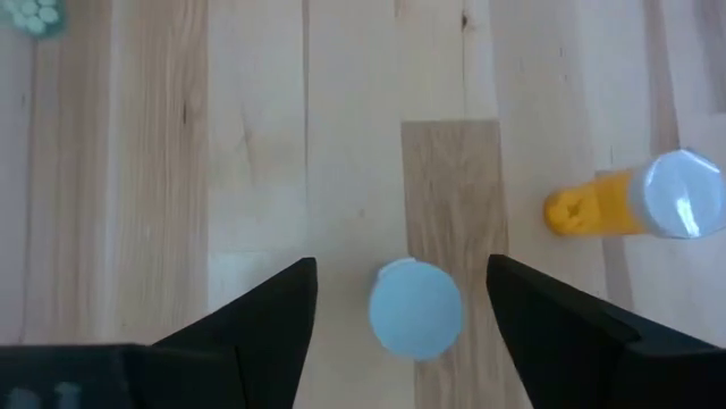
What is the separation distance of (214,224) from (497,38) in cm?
16.0

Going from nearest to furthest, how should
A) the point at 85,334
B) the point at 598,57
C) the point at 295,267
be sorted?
1. the point at 295,267
2. the point at 85,334
3. the point at 598,57

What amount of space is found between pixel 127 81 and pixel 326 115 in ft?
0.303

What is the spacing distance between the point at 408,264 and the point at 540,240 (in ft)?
0.307

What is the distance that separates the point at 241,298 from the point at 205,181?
10.2 cm

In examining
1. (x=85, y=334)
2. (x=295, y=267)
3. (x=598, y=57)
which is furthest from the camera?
(x=598, y=57)

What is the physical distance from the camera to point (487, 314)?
16.3cm

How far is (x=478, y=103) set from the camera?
6.84 inches

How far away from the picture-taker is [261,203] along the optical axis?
0.164m

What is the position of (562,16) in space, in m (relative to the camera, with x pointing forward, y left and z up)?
(0.181, -0.097, 0.095)

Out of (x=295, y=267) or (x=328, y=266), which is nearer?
(x=295, y=267)

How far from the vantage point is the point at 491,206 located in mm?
169

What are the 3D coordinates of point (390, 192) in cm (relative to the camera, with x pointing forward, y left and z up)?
(16.7, -1.1, 0.7)

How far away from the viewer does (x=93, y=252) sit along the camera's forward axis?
15.8 centimetres

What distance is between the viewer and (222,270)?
160mm

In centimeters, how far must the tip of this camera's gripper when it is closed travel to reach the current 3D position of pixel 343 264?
5.7

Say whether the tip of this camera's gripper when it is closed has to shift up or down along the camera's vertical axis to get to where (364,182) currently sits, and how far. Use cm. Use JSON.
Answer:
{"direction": "up", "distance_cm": 3.1}

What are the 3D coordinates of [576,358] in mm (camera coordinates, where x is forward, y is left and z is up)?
(66, -38, -27)

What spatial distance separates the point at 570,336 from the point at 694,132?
0.175m

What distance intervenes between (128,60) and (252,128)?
66 millimetres

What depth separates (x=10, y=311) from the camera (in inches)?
6.08

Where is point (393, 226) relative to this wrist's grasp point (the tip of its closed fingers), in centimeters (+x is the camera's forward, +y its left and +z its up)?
(5.6, -0.2, 1.1)

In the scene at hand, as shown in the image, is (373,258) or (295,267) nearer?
(295,267)

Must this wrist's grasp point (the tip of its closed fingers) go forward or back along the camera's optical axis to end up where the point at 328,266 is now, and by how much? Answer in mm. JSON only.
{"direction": "forward", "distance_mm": 53}

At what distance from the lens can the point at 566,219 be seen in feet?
0.504

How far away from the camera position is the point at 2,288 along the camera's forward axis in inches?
6.11
